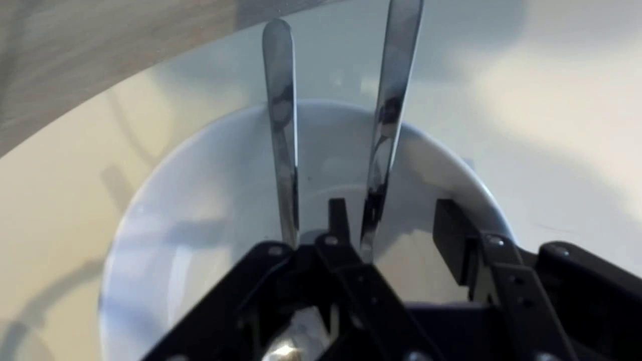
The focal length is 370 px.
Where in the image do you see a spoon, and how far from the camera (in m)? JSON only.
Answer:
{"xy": [285, 135], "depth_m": 0.151}

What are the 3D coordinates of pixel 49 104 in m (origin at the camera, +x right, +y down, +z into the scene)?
(-0.803, -0.228, 1.080)

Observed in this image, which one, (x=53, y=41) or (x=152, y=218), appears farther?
(x=53, y=41)

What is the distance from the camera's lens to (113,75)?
1.067m

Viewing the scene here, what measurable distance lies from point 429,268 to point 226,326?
0.123 metres

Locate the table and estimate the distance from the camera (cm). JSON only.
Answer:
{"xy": [64, 166], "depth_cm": 22.4}

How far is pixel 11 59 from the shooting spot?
1112 mm

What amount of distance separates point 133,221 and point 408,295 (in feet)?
0.432

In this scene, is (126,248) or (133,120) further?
(133,120)

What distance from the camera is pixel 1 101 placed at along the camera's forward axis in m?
1.101

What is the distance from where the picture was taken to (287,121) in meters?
0.149

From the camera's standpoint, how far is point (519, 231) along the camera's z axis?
0.628 ft

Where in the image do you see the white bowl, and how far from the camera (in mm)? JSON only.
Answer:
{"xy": [155, 216], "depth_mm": 155}

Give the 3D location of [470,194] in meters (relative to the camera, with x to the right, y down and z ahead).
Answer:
(0.061, 0.005, 0.153)

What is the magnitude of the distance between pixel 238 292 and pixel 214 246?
0.289ft

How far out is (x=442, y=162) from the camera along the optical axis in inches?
6.11

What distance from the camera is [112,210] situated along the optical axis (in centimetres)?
21.8

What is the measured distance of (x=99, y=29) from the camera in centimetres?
109.0

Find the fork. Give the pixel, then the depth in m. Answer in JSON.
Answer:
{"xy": [387, 121], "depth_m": 0.140}

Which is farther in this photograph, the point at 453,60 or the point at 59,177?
the point at 59,177

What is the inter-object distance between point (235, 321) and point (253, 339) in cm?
1.1
